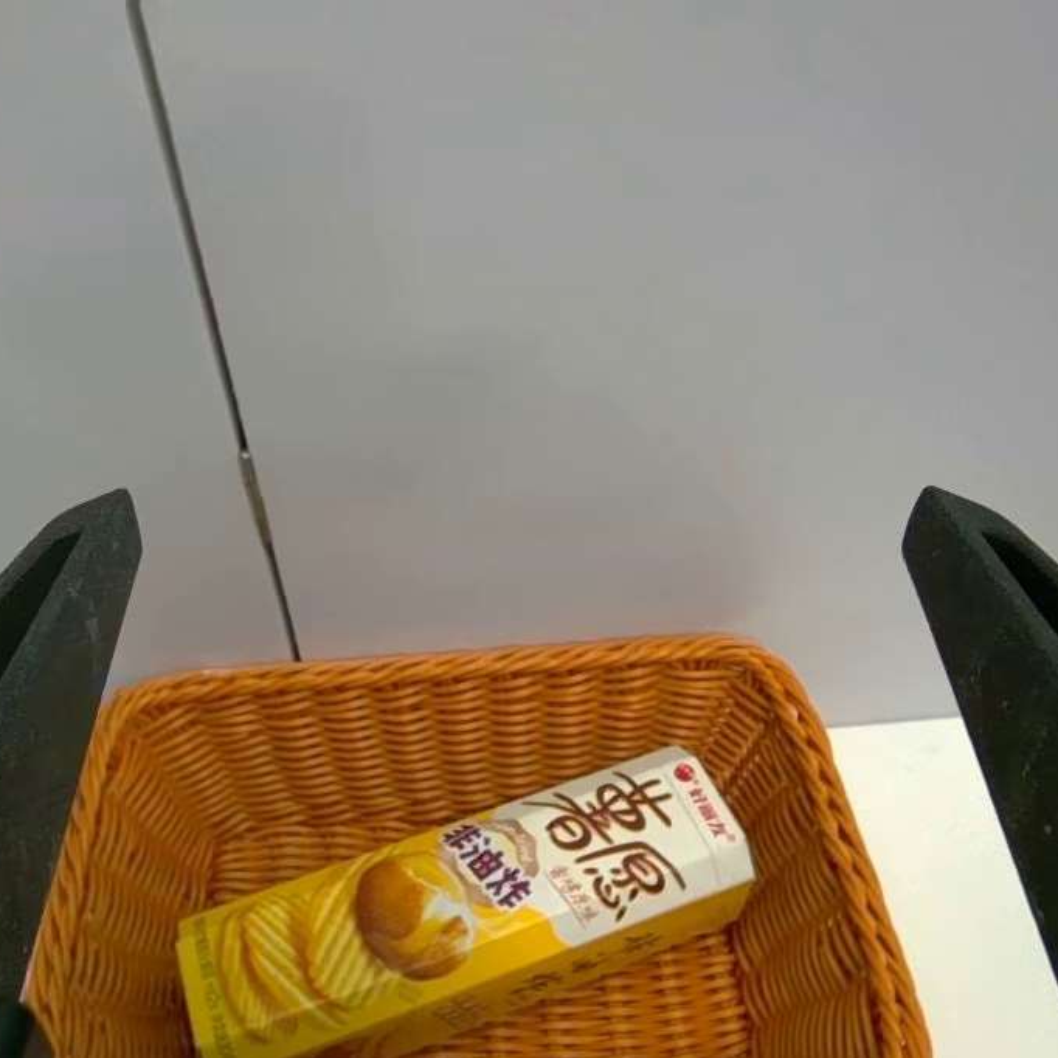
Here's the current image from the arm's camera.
So if the yellow snack box at pixel (489,912) were to go to where the orange basket at pixel (269,770) is, what's that move in the camera's left/right, up/down and forward/back? Measure in meters. Round it.
Answer: left: 0.10 meters, then up: 0.04 meters, then forward: 0.09 meters
Is a gripper opening of 0.14 meters too small to fit around the yellow snack box at pixel (489,912)? Answer yes or no.
Answer: no
